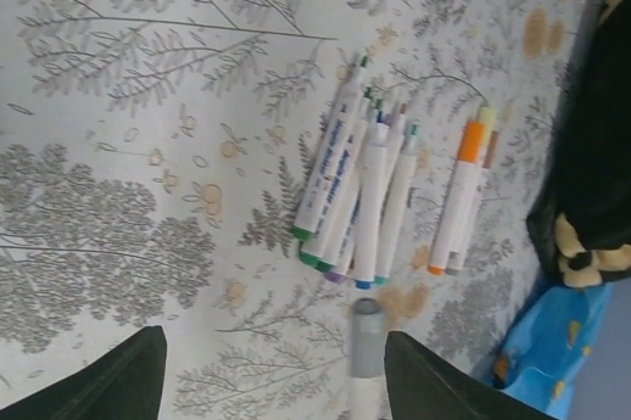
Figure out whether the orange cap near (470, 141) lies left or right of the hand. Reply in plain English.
The orange cap near (470, 141) lies to the gripper's right.
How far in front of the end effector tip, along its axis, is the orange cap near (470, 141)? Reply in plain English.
The gripper's remaining advance to be level with the orange cap near (470, 141) is 0.255 meters.
